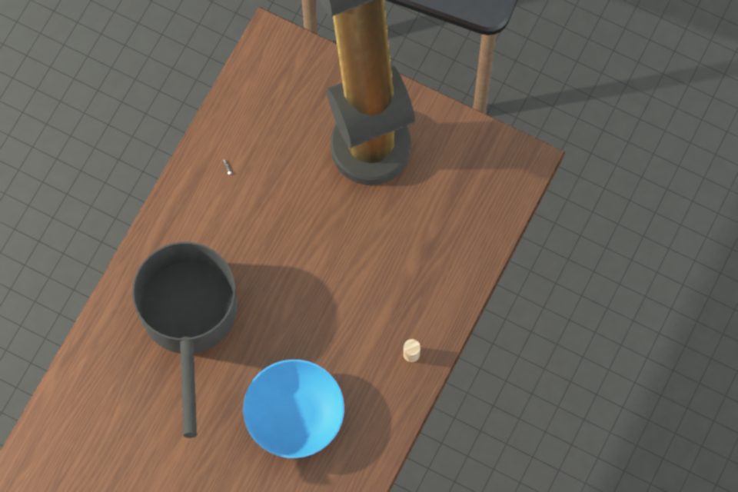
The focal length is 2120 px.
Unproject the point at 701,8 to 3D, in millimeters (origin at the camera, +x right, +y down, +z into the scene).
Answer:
(715, -512, 4553)

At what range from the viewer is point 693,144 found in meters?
4.455

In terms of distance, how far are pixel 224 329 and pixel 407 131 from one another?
47.2 cm

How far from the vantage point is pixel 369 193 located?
3647mm

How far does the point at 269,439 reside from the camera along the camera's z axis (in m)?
3.495

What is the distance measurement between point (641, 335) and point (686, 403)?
0.549ft

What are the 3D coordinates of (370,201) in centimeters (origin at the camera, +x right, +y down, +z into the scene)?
(0.3, -7.7, 364.3)

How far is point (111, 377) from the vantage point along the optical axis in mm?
3545

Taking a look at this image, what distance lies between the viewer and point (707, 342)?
4.318 meters

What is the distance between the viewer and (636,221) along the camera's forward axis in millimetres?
4401

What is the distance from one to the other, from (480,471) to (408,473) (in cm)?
14.5

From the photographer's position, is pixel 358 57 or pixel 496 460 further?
pixel 496 460

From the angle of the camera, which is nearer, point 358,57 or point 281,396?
point 358,57

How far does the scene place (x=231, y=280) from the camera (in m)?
3.545

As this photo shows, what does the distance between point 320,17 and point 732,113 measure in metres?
0.901

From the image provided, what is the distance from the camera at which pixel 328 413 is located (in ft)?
11.522

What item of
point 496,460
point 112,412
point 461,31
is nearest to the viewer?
point 112,412
